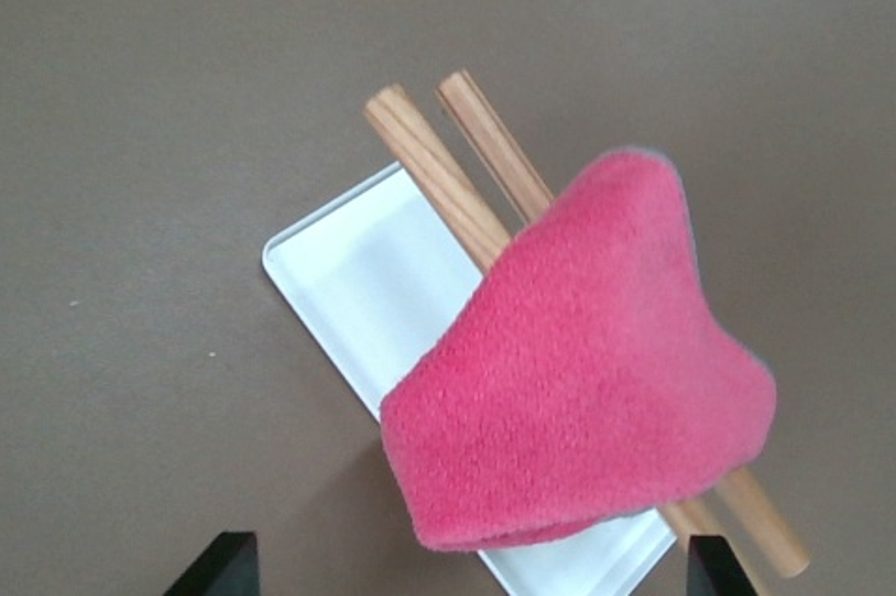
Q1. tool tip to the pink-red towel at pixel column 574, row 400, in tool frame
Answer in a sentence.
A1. The TCP reaches the pink-red towel at pixel column 574, row 400 after a tool-frame translation of 2.5 cm right, 2.1 cm up and 5.0 cm forward.

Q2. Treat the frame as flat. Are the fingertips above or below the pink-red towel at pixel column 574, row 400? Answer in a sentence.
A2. The fingertips appear below the pink-red towel at pixel column 574, row 400 in the frame.

